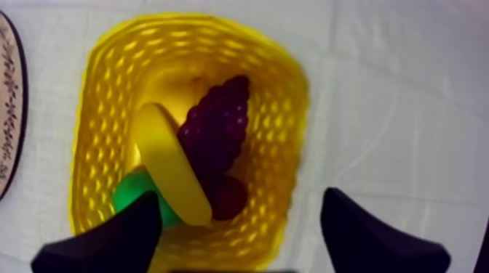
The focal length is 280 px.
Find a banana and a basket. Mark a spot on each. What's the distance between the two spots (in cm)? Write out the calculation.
Banana: pixel (172, 170), depth ≈ 23.3 cm
Basket: pixel (291, 94), depth ≈ 24.1 cm
Offset across the image ≈ 12.1 cm
Depth offset = 24.1 - 23.3 = 0.8 cm
Distance = √(offset across the image² + depth offset²) = √(12.1² + 0.8²) = 12.1 cm
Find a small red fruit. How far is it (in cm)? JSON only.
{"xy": [229, 200], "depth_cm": 26.9}
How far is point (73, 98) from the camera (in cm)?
26.9
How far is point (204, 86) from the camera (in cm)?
29.2
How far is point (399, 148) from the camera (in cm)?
35.4
